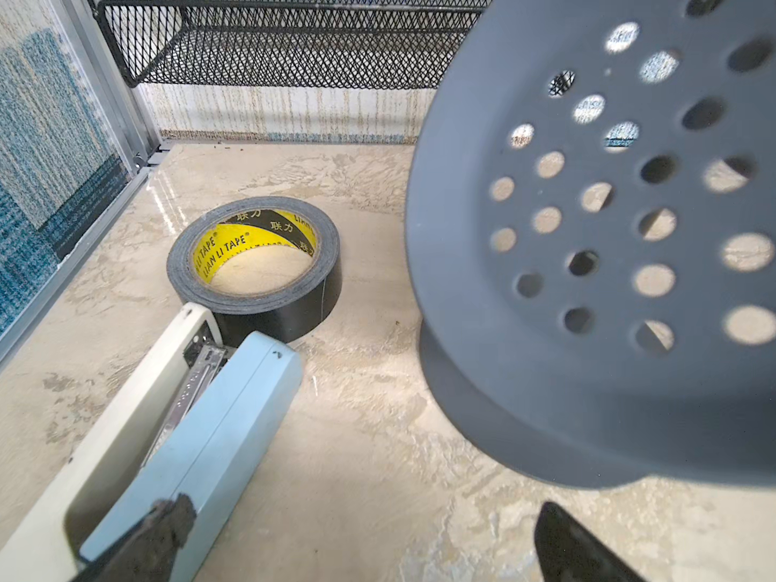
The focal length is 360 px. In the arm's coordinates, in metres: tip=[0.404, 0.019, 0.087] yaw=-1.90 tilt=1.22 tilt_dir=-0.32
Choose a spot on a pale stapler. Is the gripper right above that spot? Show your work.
Pale stapler: pixel (196, 423)
Spot straight below the gripper: (361, 571)
Error right in the image ≈ -0.070 m
Error up in the image ≈ 0.043 m
Image right, in the arm's axes = (cos(yaw), sin(yaw)) = (cos(-1.90), sin(-1.90)) = (-0.323, -0.946)
Image up, in the arm's axes = (-sin(yaw), cos(yaw)) = (0.946, -0.323)
Move = error right × image right + error up × image up = -0.070 × (-0.323, -0.946) + 0.043 × (0.946, -0.323) = (0.063, 0.052) m
New position = tip + move = (0.404, 0.019) + (0.063, 0.052) = (0.467, 0.071) m
Length of the move = √(0.063² + 0.052²) = 0.082 m
Lined up (within 0.02 m)? 0.082 ≥ 0.02, so no
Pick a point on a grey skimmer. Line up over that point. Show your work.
Grey skimmer: pixel (670, 239)
Spot straight below the gripper: (361, 571)
Error right in the image ≈ 0.060 m
Error up in the image ≈ 0.030 m
Image right, in the arm's axes = (cos(yaw), sin(yaw)) = (cos(-1.90), sin(-1.90)) = (-0.323, -0.946)
Image up, in the arm's axes = (-sin(yaw), cos(yaw)) = (0.946, -0.323)
Move = error right × image right + error up × image up = 0.060 × (-0.323, -0.946) + 0.030 × (0.946, -0.323) = (0.009, -0.066) m
New position = tip + move = (0.404, 0.019) + (0.009, -0.066) = (0.413, -0.047) m
Length of the move = √(0.009² + (-0.066)²) = 0.067 m
Lined up before moving (within 0.02 m)? 0.067 ≥ 0.02, so no
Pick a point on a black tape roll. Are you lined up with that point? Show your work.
Black tape roll: pixel (254, 262)
Spot straight below the gripper: (361, 571)
Error right in the image ≈ -0.079 m
Error up in the image ≈ 0.178 m
Image right, in the arm's axes = (cos(yaw), sin(yaw)) = (cos(-1.90), sin(-1.90)) = (-0.323, -0.946)
Image up, in the arm's axes = (-sin(yaw), cos(yaw)) = (0.946, -0.323)
Move = error right × image right + error up × image up = -0.079 × (-0.323, -0.946) + 0.178 × (0.946, -0.323) = (0.194, 0.017) m
New position = tip + move = (0.404, 0.019) + (0.194, 0.017) = (0.598, 0.036) m
Length of the move = √(0.194² + 0.017²) = 0.195 m
Lined up (within 0.02 m)? 0.195 ≥ 0.02, so no
